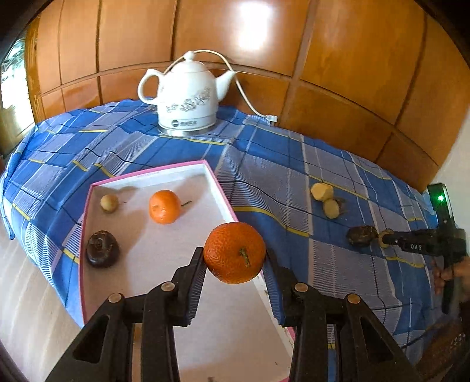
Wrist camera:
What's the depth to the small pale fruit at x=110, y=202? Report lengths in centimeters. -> Somewhere near 20.4 cm.
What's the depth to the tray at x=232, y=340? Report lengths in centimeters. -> Somewhere near 14.0 cm.
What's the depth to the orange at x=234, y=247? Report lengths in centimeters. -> Somewhere near 10.0 cm.
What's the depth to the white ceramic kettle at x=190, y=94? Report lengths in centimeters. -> Somewhere near 31.7 cm.
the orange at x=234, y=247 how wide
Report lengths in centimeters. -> It's about 3.8 cm across.
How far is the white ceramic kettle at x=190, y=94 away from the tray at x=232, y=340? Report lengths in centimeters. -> Looks like 41.1 cm.
